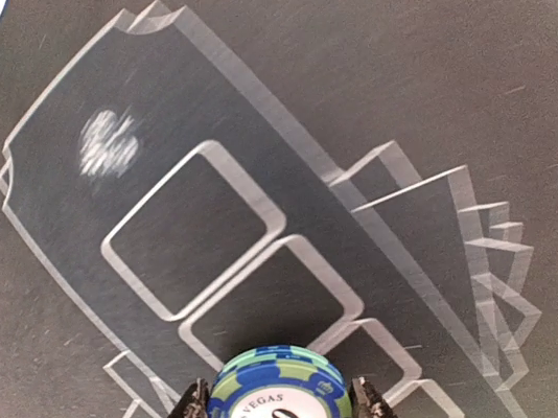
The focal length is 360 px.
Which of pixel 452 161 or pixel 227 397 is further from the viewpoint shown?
pixel 452 161

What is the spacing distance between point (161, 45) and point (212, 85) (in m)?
0.021

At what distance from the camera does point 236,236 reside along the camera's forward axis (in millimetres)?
102

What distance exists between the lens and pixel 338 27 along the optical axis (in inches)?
3.81

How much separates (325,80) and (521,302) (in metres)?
0.107

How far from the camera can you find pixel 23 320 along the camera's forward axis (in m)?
0.101

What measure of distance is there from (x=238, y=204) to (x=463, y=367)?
0.100m

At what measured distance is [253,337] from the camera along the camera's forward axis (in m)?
0.105

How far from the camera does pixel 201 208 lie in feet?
0.329

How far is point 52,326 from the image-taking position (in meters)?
0.101

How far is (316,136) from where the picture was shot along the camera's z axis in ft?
0.328

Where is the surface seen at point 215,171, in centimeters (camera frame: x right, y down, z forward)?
(-1.8, -1.1, 10.0)

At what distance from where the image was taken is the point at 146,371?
4.12 inches

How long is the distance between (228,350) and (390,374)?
56 millimetres

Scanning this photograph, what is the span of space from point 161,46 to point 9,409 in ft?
0.513

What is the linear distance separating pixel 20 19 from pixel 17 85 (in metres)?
0.026

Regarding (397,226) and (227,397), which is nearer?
(227,397)

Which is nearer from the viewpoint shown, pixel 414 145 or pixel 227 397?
pixel 227 397

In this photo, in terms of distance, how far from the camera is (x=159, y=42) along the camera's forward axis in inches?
3.73

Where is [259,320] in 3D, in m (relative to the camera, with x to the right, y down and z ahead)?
(-0.006, 0.034, 0.104)

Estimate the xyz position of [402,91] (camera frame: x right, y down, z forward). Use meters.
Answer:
(0.038, -0.036, 0.100)
